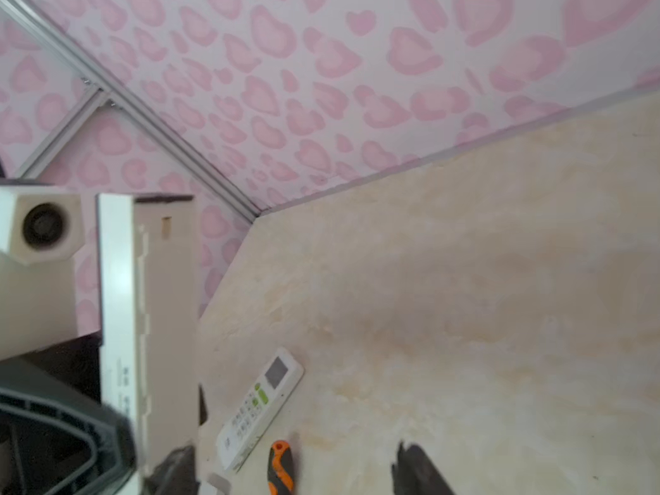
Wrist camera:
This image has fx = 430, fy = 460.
end effector tip to the remote seen at 240,435 distance - 43.9cm
